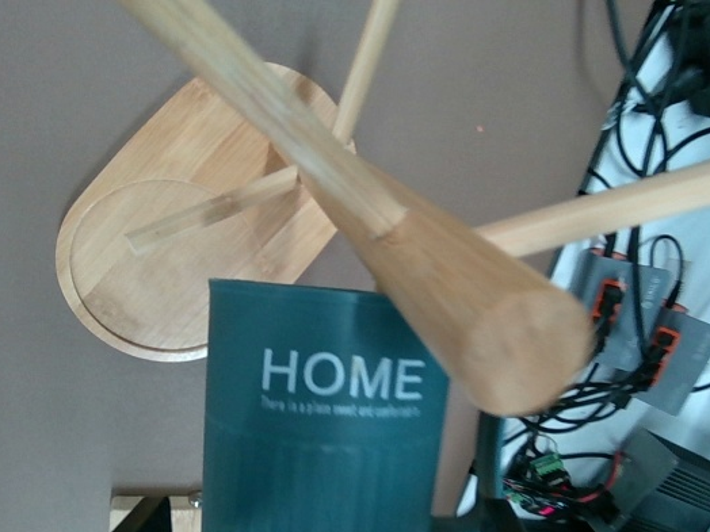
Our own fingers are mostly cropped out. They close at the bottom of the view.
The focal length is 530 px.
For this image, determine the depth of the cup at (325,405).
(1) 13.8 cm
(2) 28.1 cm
1
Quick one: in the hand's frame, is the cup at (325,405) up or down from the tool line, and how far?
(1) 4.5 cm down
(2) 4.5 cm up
2
